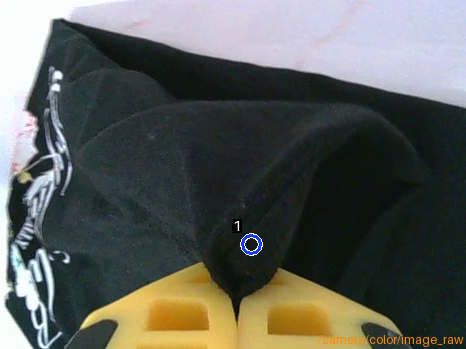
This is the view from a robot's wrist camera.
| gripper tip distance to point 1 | 0.020m. |
